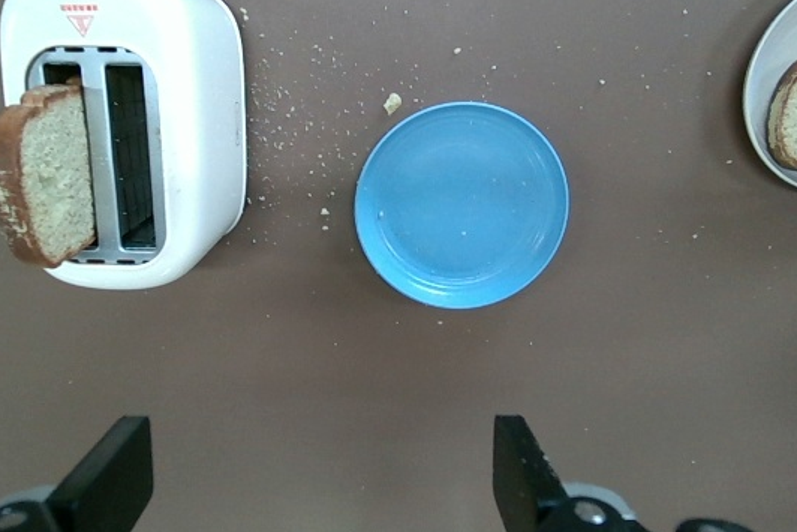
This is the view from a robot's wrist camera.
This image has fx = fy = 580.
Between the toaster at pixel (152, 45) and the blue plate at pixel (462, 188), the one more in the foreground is the toaster.
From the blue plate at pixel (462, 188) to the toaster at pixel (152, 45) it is 30cm.
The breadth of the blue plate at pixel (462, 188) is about 20cm.
